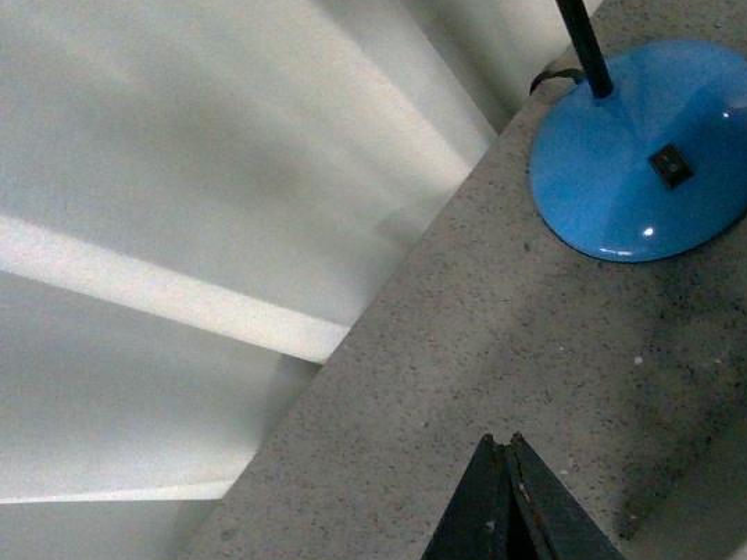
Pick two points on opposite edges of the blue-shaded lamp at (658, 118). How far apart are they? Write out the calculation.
True size ≈ 13.5 cm
Edge pixels: (636, 261), (671, 40)
Size in the image = sqrt((671 - 636)^2 + (261 - 40)^2) = 224 px
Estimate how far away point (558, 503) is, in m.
0.080
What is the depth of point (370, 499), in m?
0.369
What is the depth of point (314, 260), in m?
0.369
